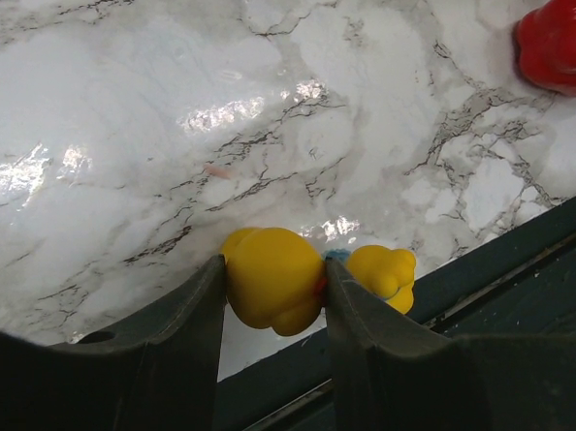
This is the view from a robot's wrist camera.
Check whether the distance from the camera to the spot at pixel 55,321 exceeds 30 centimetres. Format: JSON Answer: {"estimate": false}
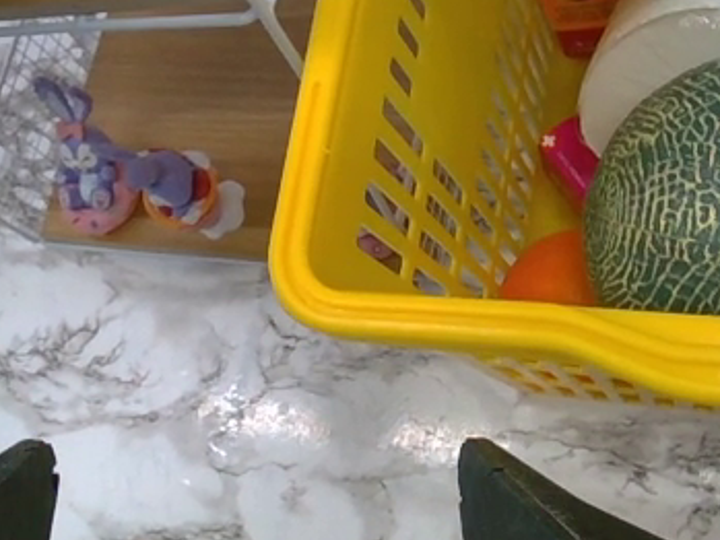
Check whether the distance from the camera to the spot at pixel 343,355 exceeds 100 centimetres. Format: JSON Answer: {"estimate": false}
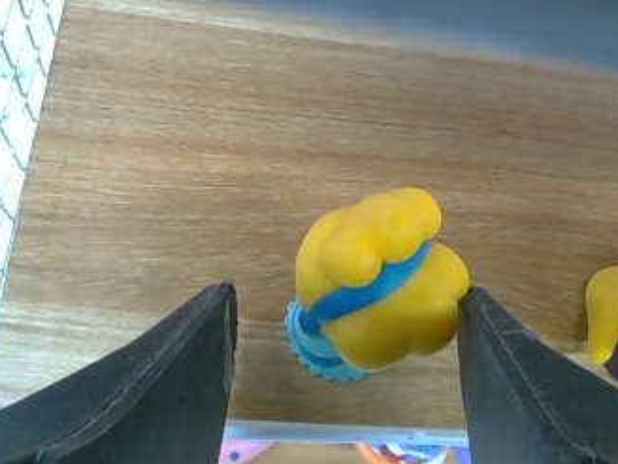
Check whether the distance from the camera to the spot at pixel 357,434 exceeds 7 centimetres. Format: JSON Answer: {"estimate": true}
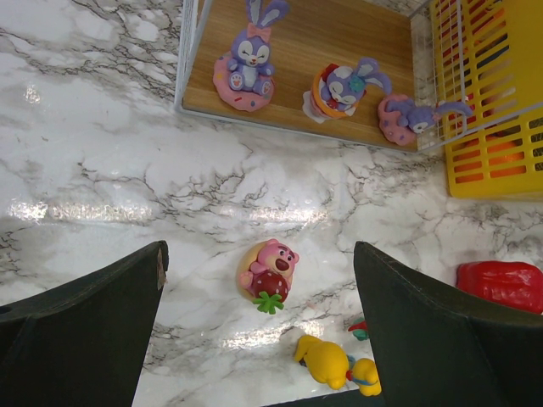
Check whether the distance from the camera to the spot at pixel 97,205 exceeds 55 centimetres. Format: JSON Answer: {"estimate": false}
